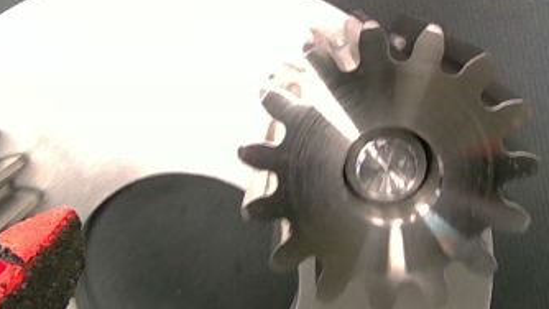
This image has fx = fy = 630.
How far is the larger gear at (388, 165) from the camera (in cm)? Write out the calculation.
Real size ≈ 4.5 cm
Edges: (273, 84), (489, 236)
Size in the image = √((489 − 273)² + (236 − 84)²) = 264 px
Depth = focal length × real size / size in the image = 630 × 4.5 / 264 = 10.7 cm
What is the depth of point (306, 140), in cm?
10.2
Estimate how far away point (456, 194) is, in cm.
10.5
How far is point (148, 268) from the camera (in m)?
0.146
